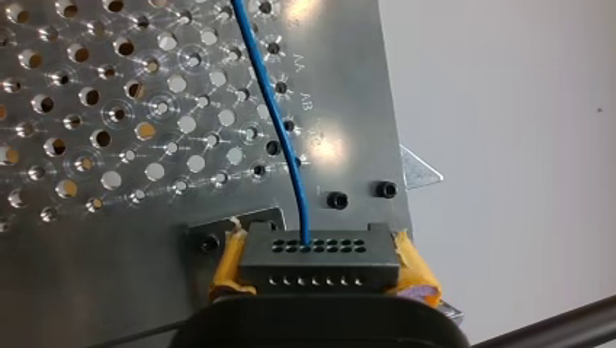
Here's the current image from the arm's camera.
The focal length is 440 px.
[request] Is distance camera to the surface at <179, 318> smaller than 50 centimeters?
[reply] yes
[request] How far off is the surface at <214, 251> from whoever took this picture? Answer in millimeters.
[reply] roughly 219 millimeters
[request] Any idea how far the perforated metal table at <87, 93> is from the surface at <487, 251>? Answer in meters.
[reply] roughly 0.276 meters
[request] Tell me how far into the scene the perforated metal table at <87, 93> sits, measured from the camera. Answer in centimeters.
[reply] roughly 20.5 centimeters
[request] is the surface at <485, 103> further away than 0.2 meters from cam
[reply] yes
